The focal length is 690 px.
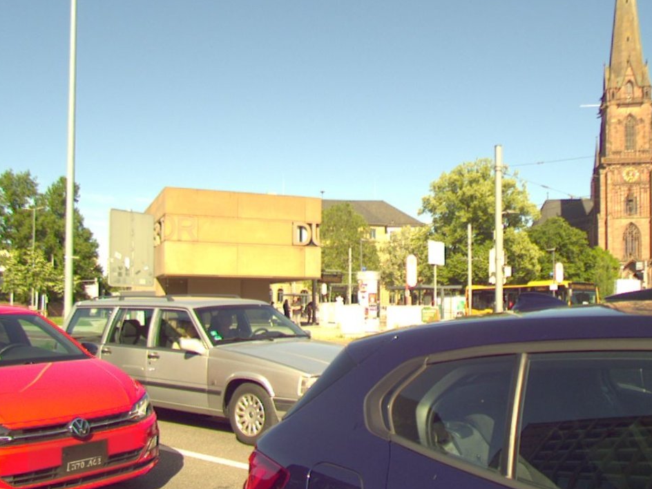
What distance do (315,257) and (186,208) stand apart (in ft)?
25.9

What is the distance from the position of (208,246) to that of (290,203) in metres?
5.40

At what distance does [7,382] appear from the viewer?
476 cm

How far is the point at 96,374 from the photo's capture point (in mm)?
5170

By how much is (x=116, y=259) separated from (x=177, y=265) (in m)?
23.4

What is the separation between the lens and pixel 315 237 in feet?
135

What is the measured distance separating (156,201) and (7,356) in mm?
36093

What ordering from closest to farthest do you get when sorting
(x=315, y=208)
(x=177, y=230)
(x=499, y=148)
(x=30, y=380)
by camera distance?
(x=30, y=380) < (x=499, y=148) < (x=177, y=230) < (x=315, y=208)

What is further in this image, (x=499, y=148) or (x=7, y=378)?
(x=499, y=148)

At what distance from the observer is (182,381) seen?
7.21 m

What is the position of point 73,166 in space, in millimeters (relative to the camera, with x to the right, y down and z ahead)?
(-6007, -1795, 16769)

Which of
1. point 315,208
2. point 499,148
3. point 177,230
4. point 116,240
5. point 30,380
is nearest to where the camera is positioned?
point 30,380

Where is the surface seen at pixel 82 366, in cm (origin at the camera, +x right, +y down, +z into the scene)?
(-187, 92, 532)

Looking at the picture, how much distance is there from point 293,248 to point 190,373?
33.2m

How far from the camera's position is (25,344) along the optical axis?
664 centimetres

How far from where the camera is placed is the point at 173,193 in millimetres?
38211

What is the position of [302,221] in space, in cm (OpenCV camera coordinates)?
(-131, -133, 4075)

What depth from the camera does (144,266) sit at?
15.4 m

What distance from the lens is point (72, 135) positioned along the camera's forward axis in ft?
54.9

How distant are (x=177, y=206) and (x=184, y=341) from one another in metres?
30.9

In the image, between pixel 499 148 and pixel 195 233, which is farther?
pixel 195 233

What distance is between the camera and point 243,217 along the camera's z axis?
3947 cm

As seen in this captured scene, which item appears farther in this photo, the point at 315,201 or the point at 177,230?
the point at 315,201
